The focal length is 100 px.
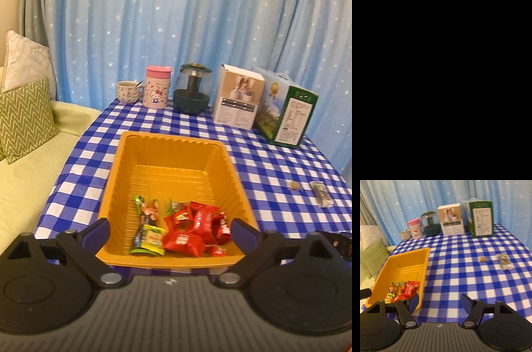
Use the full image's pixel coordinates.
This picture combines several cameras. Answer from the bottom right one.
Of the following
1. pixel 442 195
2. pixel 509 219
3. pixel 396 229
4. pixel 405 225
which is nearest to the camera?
pixel 509 219

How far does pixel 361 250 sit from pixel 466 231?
1262 millimetres

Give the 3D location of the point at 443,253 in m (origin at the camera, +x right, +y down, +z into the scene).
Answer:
(-0.010, -0.058, 0.457)

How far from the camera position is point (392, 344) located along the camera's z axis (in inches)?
1.30

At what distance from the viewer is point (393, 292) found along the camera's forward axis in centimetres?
31.0

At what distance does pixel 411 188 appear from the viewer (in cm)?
67.5

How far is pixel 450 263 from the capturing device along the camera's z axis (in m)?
0.400

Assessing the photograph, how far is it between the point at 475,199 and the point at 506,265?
0.397 m

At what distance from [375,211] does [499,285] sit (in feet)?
5.031

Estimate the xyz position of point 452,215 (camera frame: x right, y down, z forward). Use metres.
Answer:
(0.042, -0.292, 0.517)

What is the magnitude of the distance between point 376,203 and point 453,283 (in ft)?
4.442

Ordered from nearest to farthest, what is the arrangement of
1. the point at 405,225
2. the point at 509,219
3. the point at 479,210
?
the point at 479,210 < the point at 509,219 < the point at 405,225

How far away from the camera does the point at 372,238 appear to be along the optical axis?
1002 millimetres

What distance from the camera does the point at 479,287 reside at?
0.291 m

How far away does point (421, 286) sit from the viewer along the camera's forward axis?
25.4 cm

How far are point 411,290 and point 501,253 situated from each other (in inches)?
15.35

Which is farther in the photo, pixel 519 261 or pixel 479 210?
pixel 479 210

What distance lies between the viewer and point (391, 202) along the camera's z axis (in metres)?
0.810

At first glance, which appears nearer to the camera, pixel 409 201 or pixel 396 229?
pixel 409 201

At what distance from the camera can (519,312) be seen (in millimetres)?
192

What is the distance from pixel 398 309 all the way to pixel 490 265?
0.350 metres

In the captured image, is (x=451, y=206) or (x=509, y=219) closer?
(x=451, y=206)

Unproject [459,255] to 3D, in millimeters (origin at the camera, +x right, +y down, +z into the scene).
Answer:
(59, -44, 423)
